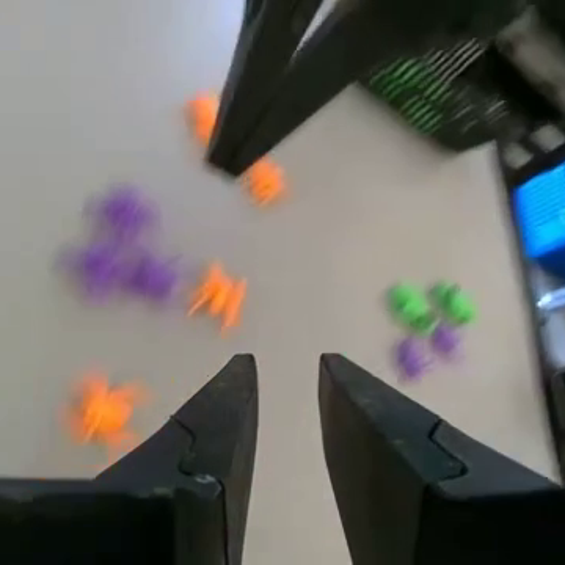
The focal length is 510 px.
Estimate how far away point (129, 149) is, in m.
0.250
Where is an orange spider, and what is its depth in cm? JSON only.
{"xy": [218, 292], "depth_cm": 24.5}
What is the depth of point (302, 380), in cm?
25.5
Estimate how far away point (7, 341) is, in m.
0.187
